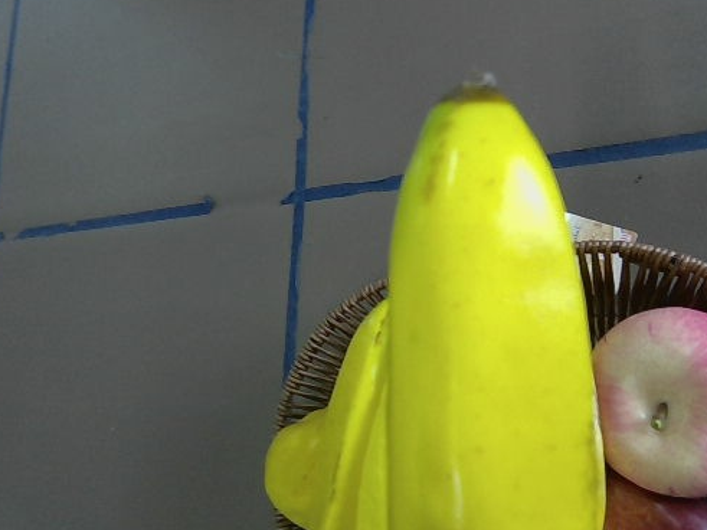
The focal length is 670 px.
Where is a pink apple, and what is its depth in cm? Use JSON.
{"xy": [687, 396], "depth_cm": 27.4}
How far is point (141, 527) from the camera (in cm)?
51.7
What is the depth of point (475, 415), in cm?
11.5
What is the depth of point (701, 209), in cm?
36.2
